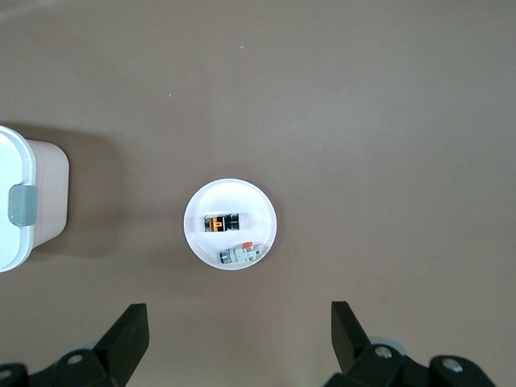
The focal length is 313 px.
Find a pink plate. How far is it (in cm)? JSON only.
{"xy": [202, 246], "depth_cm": 63.5}
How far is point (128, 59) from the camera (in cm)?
60.5
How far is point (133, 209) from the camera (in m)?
0.64
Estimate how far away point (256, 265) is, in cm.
64.3
